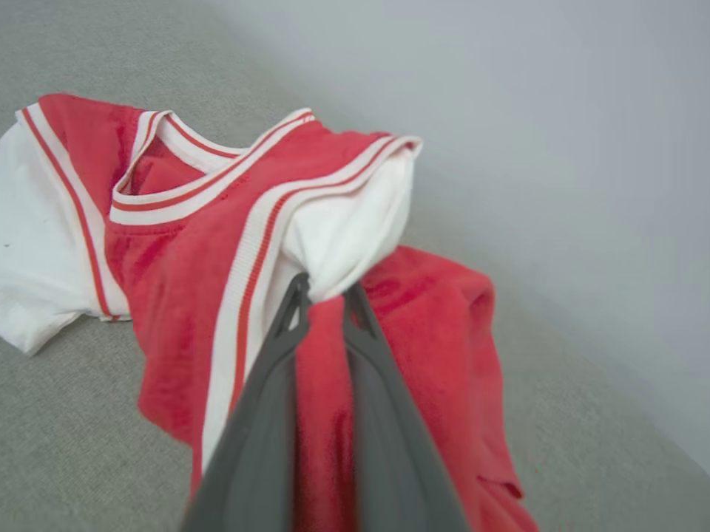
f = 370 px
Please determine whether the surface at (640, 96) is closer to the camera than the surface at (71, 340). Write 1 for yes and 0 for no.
0
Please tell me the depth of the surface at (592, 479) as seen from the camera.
26.5 cm
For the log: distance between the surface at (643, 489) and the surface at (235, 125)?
44.1 cm
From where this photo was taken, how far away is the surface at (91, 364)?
17.9 cm
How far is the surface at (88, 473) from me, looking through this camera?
15.8 cm
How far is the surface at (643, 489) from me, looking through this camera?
28.1 cm
